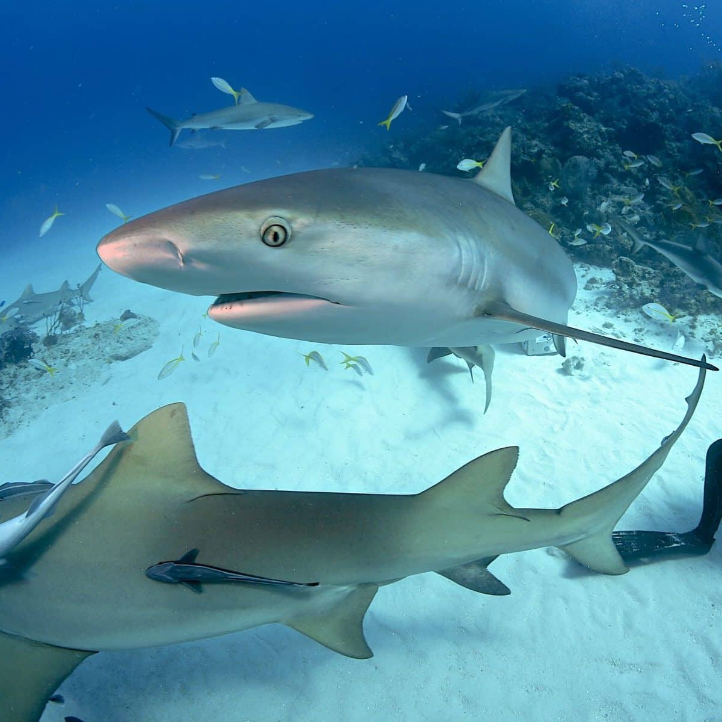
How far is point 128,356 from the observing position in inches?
273

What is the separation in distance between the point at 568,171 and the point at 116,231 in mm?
10165

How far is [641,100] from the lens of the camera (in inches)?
531

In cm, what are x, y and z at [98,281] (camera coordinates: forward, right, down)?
(1205, -748, -225)

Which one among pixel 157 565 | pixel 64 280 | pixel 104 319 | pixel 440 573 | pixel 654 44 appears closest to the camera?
pixel 157 565

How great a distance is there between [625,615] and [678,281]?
21.0ft

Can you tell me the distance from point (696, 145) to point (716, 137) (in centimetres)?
214

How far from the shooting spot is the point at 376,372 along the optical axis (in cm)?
547

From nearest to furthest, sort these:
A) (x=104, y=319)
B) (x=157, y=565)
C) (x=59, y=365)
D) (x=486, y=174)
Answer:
(x=157, y=565) → (x=486, y=174) → (x=59, y=365) → (x=104, y=319)

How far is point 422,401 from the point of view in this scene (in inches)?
192

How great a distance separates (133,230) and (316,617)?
175 centimetres

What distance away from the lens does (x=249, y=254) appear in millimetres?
1266

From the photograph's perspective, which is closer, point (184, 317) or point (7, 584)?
point (7, 584)

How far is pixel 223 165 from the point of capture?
3303cm

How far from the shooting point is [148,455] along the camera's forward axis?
1977 mm

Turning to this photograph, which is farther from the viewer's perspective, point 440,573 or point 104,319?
point 104,319

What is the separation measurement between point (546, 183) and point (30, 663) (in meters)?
10.7

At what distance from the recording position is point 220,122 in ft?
26.5

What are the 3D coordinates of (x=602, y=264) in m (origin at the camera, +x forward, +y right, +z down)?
(8.35, 4.78, -1.91)

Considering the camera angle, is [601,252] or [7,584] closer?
[7,584]

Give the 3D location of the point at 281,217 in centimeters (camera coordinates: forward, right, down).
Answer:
(132, -25, -45)

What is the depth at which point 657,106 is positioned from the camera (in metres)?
12.2

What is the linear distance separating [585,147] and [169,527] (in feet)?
38.3
